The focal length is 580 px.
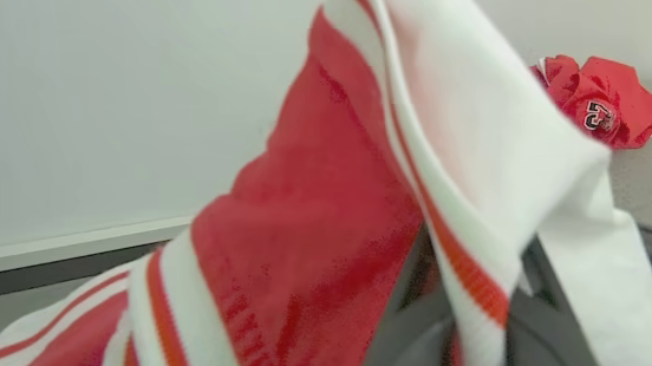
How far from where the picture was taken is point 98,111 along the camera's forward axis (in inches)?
24.41

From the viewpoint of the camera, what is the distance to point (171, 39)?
605 millimetres

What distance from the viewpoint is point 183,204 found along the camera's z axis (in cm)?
73.9

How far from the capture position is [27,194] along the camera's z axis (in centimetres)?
64.2

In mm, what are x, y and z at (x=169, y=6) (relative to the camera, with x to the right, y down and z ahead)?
(-142, -166, 583)

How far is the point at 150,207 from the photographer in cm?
72.3

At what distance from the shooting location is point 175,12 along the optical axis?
0.589 m

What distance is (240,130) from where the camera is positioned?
0.712 meters

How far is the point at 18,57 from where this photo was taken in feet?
1.821

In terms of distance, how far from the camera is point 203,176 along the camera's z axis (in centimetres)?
73.1
